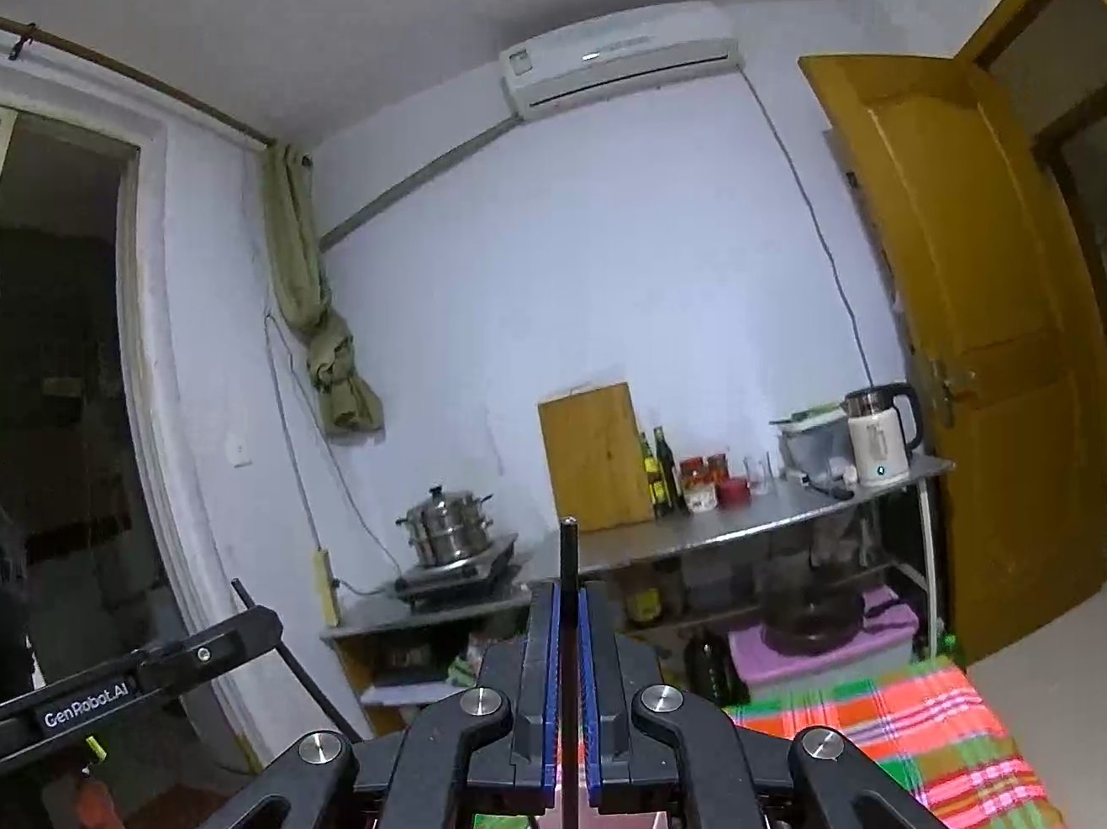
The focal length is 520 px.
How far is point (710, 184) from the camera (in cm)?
149.5
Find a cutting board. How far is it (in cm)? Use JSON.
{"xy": [592, 444], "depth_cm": 163.0}
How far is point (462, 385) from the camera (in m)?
1.739
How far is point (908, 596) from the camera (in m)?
1.226
